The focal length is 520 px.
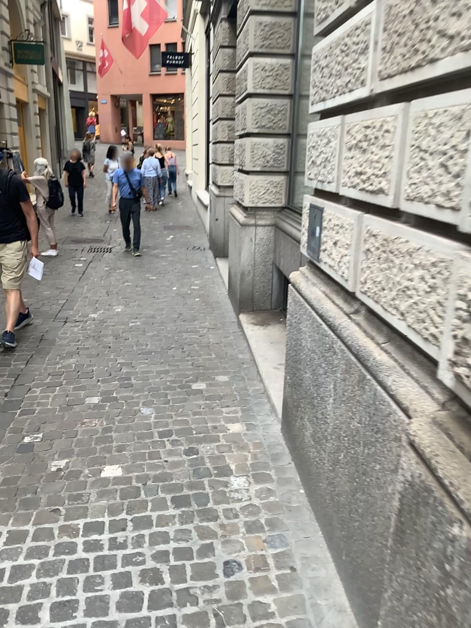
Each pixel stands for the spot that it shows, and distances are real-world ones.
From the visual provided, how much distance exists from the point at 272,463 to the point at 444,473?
1613mm

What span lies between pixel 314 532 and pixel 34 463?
1.38 m

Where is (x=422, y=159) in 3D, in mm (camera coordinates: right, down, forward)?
(457, -360, 1274)

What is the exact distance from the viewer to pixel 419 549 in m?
1.11

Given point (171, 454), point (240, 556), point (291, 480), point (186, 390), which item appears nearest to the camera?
point (240, 556)

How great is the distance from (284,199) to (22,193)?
2285mm

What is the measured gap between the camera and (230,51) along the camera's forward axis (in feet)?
15.7

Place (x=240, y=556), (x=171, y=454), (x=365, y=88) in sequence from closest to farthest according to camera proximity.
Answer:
(x=365, y=88)
(x=240, y=556)
(x=171, y=454)

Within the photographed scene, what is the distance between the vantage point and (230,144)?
16.2 feet

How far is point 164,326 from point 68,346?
85cm

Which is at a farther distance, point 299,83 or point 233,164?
point 233,164

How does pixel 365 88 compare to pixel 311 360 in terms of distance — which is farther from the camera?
pixel 311 360

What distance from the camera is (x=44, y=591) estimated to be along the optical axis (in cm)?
180

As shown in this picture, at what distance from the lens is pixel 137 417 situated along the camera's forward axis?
3031 mm

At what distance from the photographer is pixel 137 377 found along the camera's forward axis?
140 inches

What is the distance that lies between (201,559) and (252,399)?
4.51ft

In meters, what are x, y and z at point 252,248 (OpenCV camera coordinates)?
(0.17, -0.55, 4.80)

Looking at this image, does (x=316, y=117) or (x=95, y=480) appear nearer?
(x=316, y=117)

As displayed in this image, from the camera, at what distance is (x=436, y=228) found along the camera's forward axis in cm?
125

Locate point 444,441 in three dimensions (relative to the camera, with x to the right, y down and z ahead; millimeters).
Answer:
(426, 273, 1062)

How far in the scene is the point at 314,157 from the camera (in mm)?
2301

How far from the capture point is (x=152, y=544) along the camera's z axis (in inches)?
79.3

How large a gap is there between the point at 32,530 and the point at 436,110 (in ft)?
6.71
